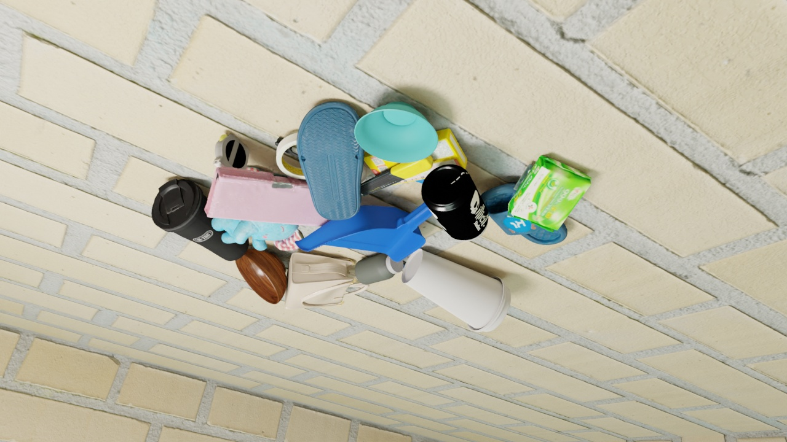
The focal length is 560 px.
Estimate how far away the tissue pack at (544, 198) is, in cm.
90.2
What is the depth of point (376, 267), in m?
1.216
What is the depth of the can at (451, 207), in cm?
90.2
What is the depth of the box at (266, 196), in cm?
97.1
